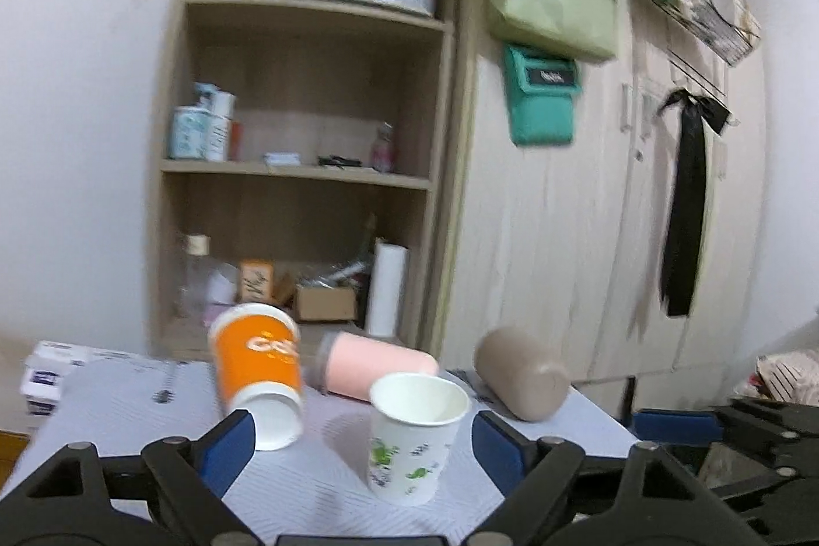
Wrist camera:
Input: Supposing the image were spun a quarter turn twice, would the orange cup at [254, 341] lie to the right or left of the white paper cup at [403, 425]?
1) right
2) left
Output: 1)
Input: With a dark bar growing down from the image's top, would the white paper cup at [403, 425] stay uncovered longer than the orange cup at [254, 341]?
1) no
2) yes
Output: 2)
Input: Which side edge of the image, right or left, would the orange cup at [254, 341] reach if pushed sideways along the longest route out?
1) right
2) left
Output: 1)
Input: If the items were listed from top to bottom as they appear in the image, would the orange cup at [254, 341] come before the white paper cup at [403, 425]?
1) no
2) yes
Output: 2)
